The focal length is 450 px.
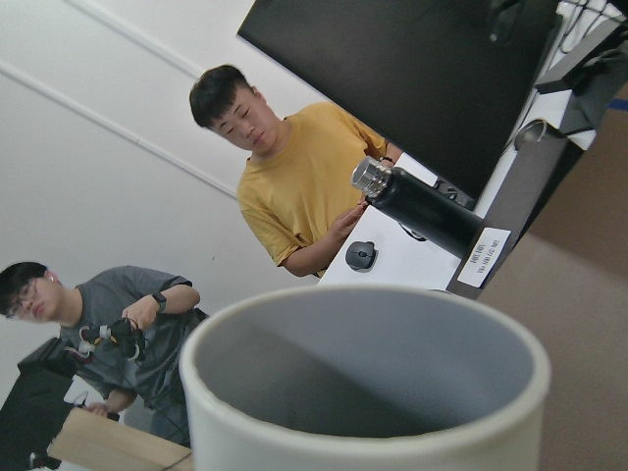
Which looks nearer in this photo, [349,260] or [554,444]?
[554,444]

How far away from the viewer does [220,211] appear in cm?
234.5

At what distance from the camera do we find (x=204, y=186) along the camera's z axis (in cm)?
229.9

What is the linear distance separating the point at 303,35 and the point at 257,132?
3.085ft

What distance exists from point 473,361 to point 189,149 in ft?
7.388

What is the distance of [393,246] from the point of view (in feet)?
3.111

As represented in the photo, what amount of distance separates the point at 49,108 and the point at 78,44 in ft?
1.043

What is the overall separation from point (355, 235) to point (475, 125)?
660 millimetres

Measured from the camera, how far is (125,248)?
2323 mm

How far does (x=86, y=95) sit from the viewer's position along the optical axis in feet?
6.856

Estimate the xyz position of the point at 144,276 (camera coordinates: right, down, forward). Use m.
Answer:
(-0.629, 0.156, 1.675)

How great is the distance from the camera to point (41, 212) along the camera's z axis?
86.70 inches

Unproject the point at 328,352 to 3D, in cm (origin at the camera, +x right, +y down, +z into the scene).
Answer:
(0.4, 3.8, 14.5)

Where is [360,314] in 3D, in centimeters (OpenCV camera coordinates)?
(1.4, 2.6, 14.4)

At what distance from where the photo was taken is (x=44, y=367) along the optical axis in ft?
3.567

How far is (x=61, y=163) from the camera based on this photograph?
215.3 centimetres

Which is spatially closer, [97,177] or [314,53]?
[314,53]

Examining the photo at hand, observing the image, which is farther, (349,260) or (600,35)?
(349,260)

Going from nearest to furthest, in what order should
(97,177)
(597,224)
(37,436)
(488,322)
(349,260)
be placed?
(488,322) < (597,224) < (349,260) < (37,436) < (97,177)

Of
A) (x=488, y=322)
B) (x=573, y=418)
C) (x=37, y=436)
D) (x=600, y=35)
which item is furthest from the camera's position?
(x=37, y=436)

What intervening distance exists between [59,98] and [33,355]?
1.420m

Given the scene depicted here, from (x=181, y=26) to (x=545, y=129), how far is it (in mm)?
1914

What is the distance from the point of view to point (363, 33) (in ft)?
1.498
